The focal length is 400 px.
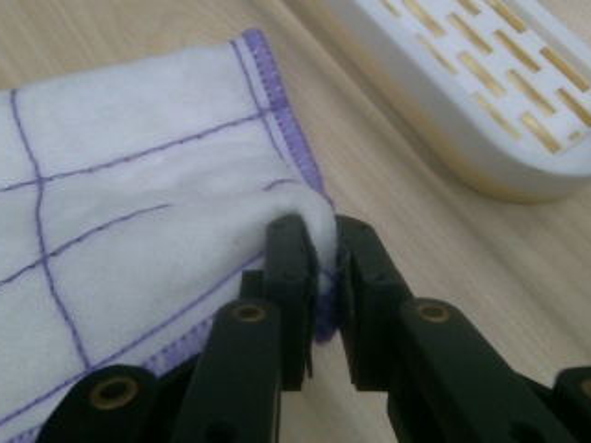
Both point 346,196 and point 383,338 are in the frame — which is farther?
point 346,196

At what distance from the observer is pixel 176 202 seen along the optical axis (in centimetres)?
10.6

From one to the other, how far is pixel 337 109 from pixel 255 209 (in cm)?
7.5

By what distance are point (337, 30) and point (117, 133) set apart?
92 millimetres

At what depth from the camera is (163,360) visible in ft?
0.314

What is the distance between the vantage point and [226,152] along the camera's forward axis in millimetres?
123

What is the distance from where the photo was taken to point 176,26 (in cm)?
16.4

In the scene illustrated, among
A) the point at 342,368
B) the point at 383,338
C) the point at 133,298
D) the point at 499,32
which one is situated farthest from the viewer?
the point at 499,32

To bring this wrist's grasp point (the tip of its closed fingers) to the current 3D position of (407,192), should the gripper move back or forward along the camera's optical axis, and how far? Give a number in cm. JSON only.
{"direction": "forward", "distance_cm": 3.4}

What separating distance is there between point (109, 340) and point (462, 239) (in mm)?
116

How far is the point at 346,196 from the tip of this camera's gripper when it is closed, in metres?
0.039

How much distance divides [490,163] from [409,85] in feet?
0.125

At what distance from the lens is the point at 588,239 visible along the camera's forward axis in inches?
5.69

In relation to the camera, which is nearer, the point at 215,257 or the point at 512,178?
the point at 215,257

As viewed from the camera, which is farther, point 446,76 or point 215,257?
point 446,76

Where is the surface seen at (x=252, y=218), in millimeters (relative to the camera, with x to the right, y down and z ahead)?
(-11, -1, 98)

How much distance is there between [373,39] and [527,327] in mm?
111

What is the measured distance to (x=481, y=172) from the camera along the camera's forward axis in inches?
5.40

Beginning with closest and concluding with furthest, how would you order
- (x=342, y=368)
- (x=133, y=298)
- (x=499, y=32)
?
(x=133, y=298) → (x=342, y=368) → (x=499, y=32)

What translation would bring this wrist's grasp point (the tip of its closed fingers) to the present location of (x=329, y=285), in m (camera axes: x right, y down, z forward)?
(0.004, 0.007, -0.024)

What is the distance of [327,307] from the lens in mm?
88

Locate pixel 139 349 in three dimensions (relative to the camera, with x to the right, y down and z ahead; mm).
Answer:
(-38, 31, 95)

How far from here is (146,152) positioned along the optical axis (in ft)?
0.406

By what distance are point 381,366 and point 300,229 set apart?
0.034m

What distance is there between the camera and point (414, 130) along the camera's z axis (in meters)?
0.153

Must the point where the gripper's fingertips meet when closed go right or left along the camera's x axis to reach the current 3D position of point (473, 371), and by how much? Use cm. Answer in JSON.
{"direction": "right", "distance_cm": 2.0}

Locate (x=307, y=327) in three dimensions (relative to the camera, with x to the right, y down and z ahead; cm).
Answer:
(0.2, 2.0, 7.8)
